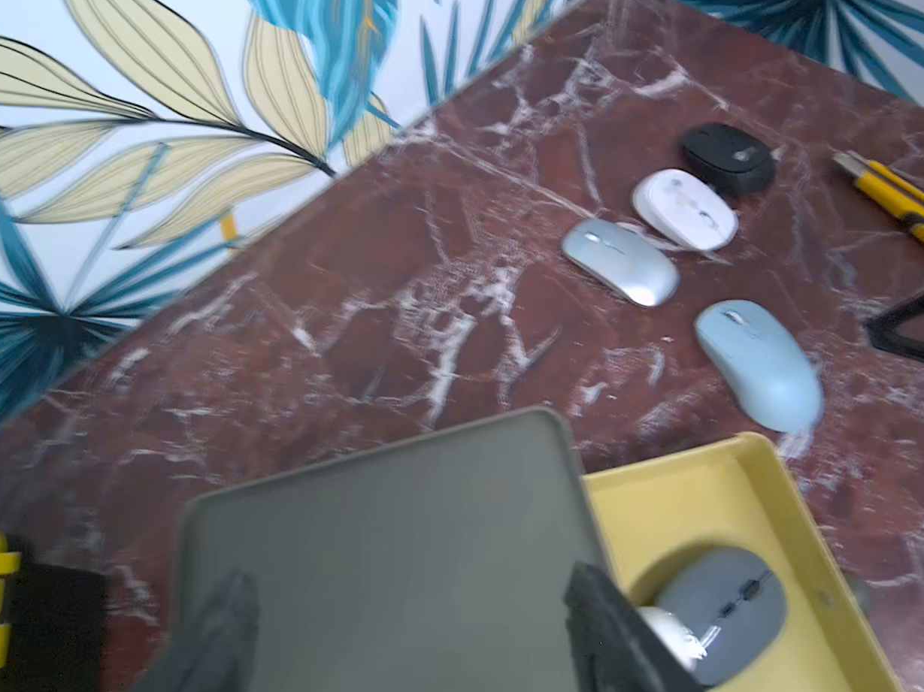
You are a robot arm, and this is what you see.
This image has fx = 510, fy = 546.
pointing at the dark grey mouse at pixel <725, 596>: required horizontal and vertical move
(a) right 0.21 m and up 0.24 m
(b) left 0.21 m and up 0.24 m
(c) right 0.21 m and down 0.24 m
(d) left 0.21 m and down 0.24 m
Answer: c
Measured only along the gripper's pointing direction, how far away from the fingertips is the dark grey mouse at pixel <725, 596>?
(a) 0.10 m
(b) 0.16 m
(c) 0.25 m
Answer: b
